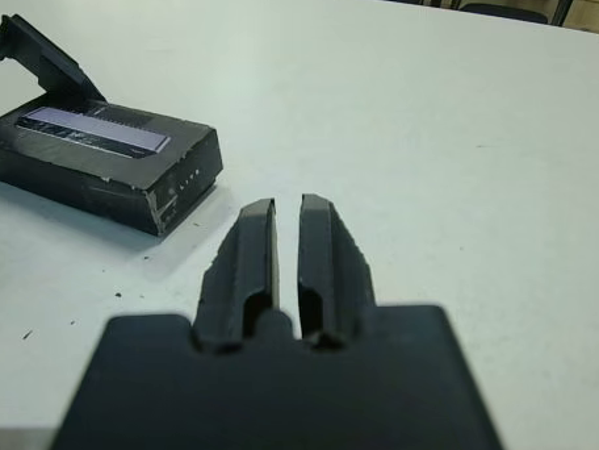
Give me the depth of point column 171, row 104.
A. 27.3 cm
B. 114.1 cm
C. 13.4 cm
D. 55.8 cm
A. 27.3 cm
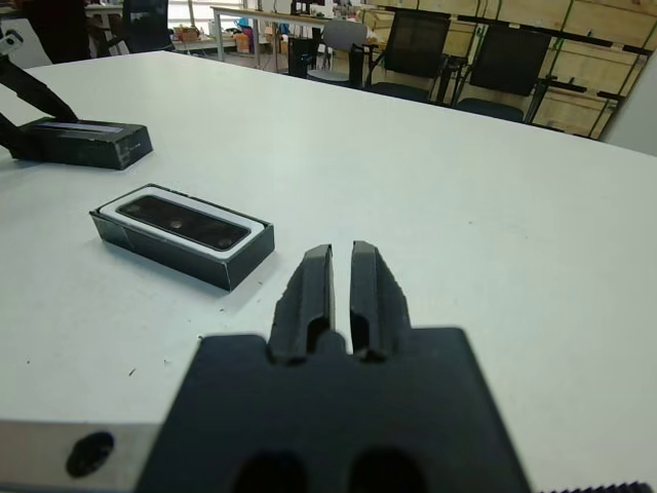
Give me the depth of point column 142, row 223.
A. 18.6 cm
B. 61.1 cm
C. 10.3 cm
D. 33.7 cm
A. 18.6 cm
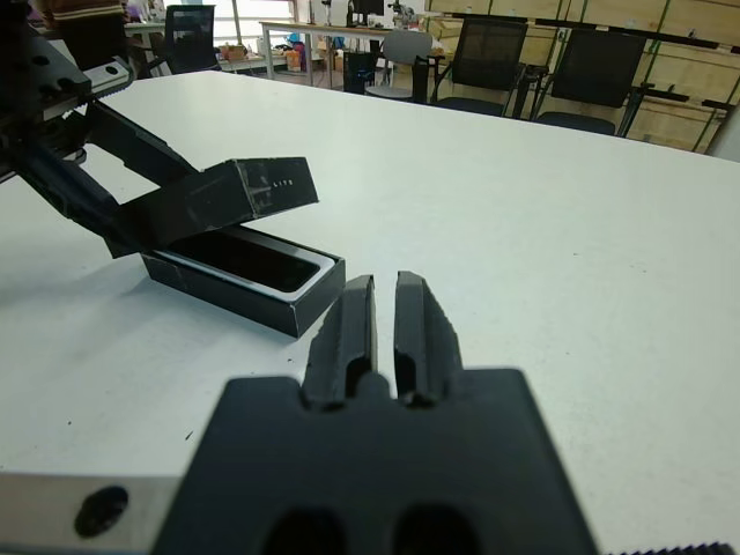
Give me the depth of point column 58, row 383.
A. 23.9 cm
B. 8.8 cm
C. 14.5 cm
C. 14.5 cm
